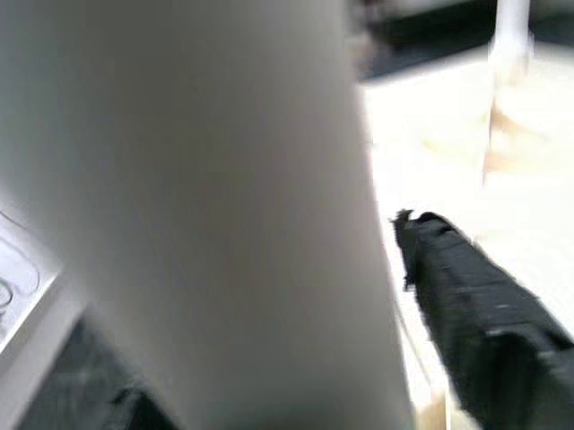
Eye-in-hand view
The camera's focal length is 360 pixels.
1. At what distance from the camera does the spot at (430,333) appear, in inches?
3.1 in.
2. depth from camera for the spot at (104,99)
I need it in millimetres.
44 mm.
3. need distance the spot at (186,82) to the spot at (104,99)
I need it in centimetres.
1.0 cm.
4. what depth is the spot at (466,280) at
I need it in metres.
0.066 m.
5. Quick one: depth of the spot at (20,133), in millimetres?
44 mm.
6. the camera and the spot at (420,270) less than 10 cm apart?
Yes.
